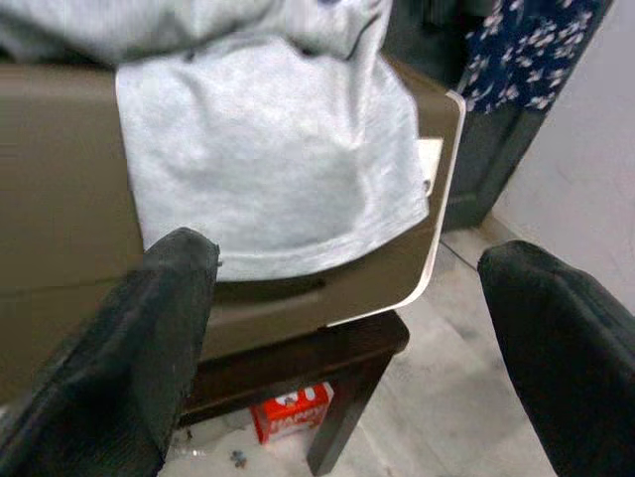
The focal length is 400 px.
| measured depth of the small red carton seen at (293, 409) | 29.1 in |
| the small red carton seen at (293, 409) to the spot at (345, 244) straight line | 22.5 in |
| camera depth of the spot at (1, 322) | 9.0 in |
| distance from camera to the spot at (4, 304) | 8.9 in |
